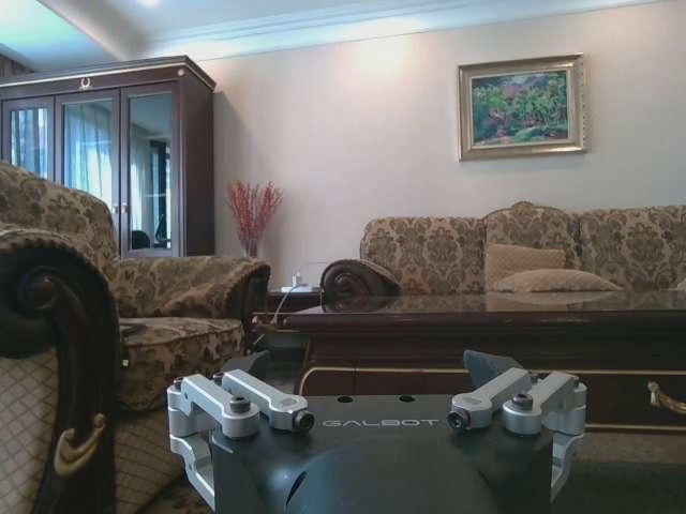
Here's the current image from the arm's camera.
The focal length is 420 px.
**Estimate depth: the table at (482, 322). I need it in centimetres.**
The depth is 73 cm.

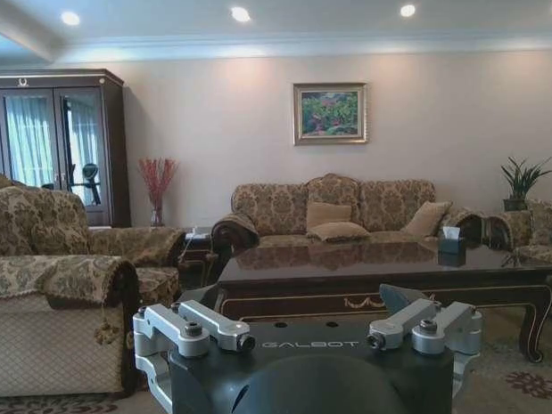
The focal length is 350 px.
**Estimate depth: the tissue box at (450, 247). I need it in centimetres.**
The depth is 207 cm.

